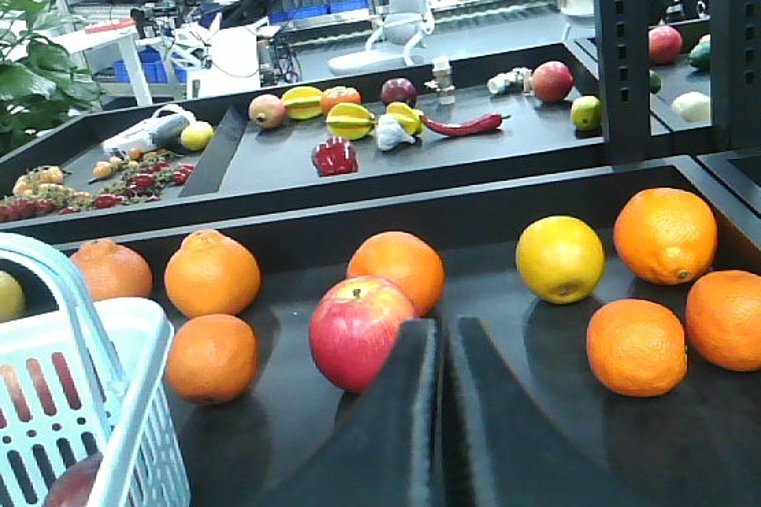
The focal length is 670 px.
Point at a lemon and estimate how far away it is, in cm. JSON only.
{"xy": [558, 251], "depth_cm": 63.5}
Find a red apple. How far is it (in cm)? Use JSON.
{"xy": [358, 317], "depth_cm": 55.0}
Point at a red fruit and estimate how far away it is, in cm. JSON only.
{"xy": [665, 41], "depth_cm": 145.2}
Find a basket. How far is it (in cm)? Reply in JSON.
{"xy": [99, 354], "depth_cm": 36.1}
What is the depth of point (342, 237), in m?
0.817
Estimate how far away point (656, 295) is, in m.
0.653
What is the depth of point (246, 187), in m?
1.146
